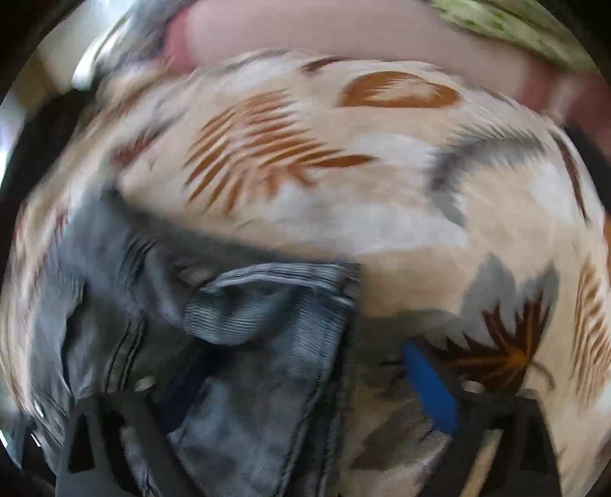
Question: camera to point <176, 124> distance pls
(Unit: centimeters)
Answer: 21.2 centimeters

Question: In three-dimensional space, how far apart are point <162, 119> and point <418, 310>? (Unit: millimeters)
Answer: 361 millimeters

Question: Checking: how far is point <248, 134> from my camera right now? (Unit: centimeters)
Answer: 18.3 centimeters

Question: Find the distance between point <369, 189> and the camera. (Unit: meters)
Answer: 0.148 meters

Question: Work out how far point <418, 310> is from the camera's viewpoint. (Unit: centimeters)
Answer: 12.0 centimeters

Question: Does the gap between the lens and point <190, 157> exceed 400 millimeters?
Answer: No

